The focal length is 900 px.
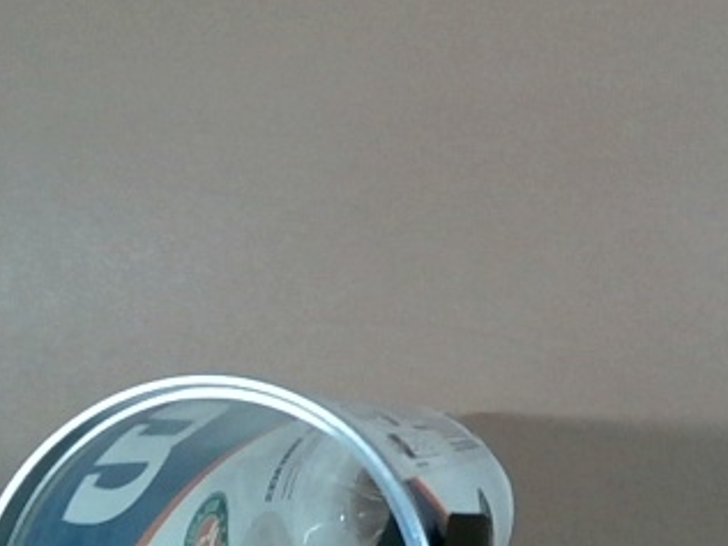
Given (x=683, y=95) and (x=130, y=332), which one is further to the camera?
(x=130, y=332)

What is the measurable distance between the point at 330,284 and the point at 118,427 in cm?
19.2

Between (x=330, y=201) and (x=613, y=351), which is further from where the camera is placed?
(x=330, y=201)

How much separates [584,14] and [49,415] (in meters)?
0.277

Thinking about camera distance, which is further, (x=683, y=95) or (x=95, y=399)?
(x=95, y=399)

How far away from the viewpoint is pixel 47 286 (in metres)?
0.400

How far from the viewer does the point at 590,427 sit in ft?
1.104

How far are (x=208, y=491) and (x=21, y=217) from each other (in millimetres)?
238

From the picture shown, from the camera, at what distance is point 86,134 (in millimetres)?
403

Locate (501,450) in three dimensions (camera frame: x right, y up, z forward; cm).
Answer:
(5.4, -6.9, 34.4)

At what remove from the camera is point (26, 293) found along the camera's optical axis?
0.402 m

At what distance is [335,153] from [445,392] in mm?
108

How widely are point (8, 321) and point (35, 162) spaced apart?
6.9 cm

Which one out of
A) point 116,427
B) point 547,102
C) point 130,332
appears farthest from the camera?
point 130,332

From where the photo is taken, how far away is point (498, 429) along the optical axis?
0.345 metres

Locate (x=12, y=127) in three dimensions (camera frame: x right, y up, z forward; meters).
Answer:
(-0.151, 0.063, 0.412)

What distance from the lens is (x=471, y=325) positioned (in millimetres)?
353

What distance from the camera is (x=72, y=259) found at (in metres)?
0.398

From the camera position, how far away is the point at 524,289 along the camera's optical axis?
1.145ft

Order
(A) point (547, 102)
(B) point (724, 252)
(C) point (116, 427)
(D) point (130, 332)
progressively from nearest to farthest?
(C) point (116, 427) < (B) point (724, 252) < (A) point (547, 102) < (D) point (130, 332)

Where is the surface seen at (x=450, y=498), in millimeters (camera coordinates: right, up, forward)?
(18, -47, 186)

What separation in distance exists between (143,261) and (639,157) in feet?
0.686

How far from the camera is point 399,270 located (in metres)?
0.362
